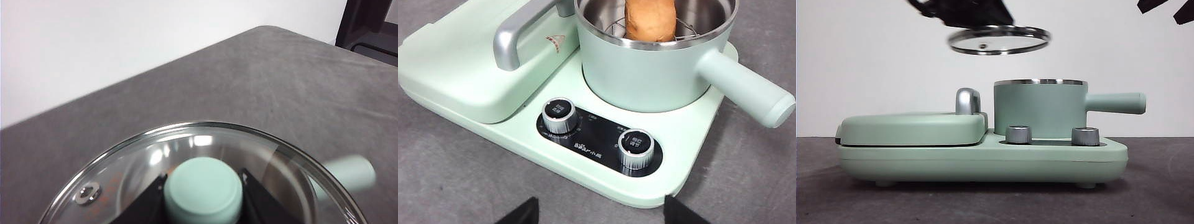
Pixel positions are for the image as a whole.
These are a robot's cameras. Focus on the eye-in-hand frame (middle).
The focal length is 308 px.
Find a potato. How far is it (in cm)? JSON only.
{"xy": [650, 8], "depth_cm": 30.4}
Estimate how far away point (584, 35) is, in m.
0.300
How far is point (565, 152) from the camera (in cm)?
29.7
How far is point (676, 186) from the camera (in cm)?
27.1
